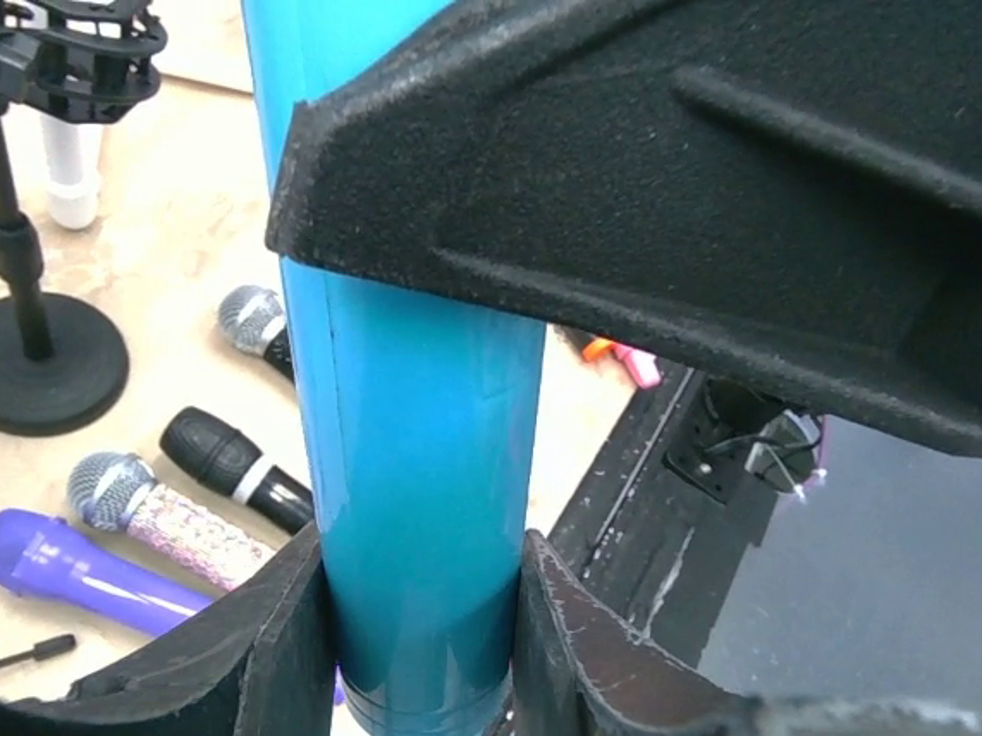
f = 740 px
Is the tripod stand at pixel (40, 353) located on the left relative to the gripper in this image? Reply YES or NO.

YES

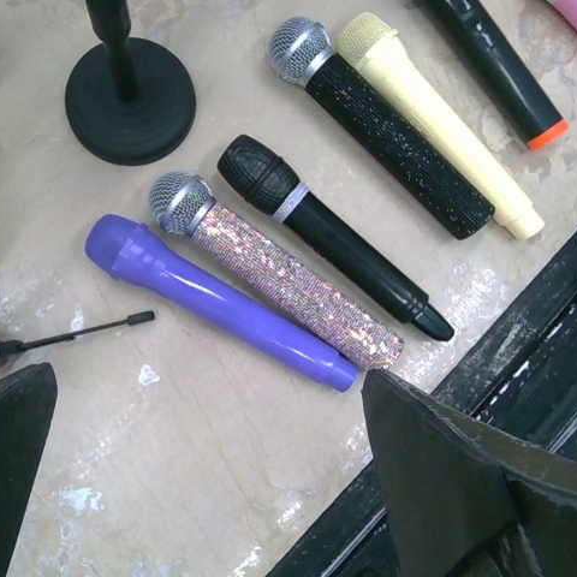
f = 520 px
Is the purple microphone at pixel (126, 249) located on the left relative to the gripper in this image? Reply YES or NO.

YES

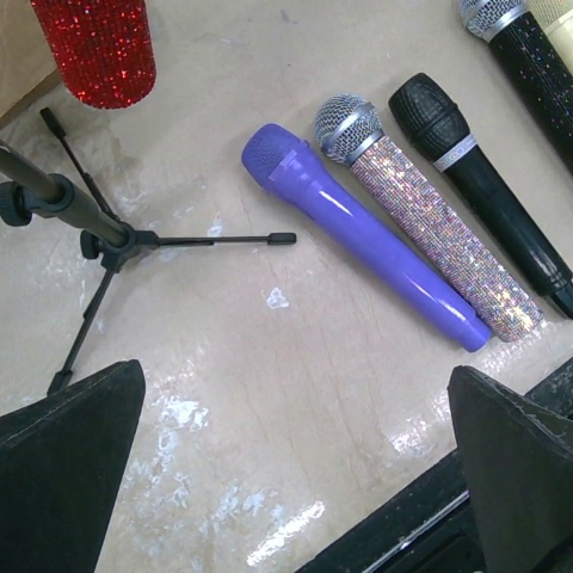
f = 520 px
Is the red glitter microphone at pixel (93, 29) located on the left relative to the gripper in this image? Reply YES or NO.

YES

